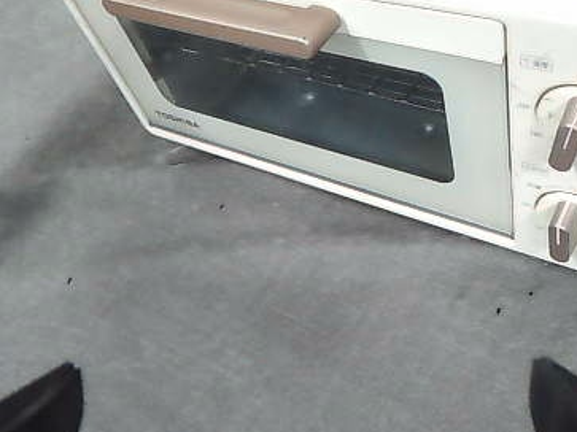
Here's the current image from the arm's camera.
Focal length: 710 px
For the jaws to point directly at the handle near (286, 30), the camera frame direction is up.
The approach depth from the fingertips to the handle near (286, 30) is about 24 cm.
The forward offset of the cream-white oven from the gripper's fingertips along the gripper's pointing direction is 24 cm.
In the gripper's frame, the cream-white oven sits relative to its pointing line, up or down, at 3 cm up.
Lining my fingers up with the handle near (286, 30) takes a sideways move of 1 cm left.
